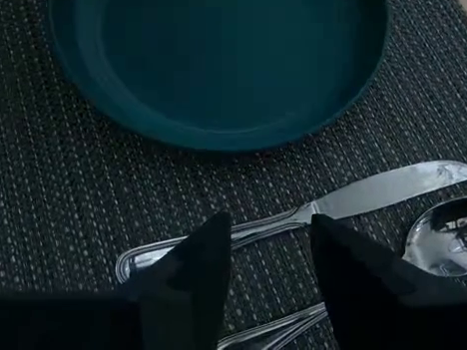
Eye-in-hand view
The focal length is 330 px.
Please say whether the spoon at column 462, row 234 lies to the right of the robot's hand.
Yes.
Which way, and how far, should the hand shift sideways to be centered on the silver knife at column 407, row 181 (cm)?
Right 9 cm.
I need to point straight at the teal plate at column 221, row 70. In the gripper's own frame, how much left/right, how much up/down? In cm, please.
Left 2 cm and up 4 cm.
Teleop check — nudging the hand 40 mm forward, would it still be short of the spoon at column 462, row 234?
Yes.
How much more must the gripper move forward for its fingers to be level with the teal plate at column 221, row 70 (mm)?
About 125 mm.
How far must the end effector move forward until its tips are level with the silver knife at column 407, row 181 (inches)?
About 3 in.
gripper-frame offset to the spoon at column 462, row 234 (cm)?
Right 11 cm, down 4 cm and forward 5 cm.
